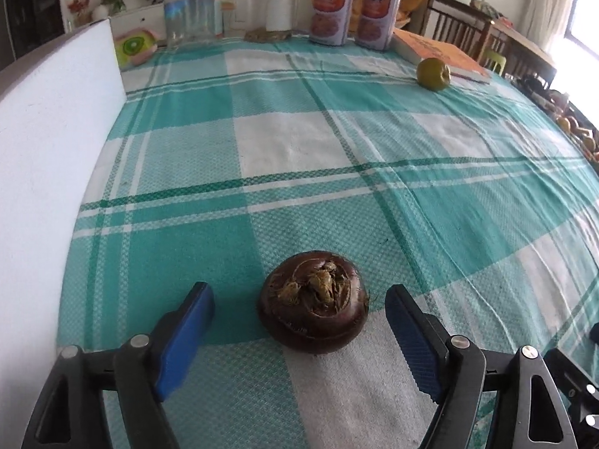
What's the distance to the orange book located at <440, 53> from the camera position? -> Roughly 38.2 cm.
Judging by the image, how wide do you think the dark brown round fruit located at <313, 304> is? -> Around 4.4 cm across.
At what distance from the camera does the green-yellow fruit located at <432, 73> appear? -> I'd say 28.1 cm.
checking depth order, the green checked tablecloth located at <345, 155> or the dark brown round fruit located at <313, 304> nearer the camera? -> The dark brown round fruit, it seems.
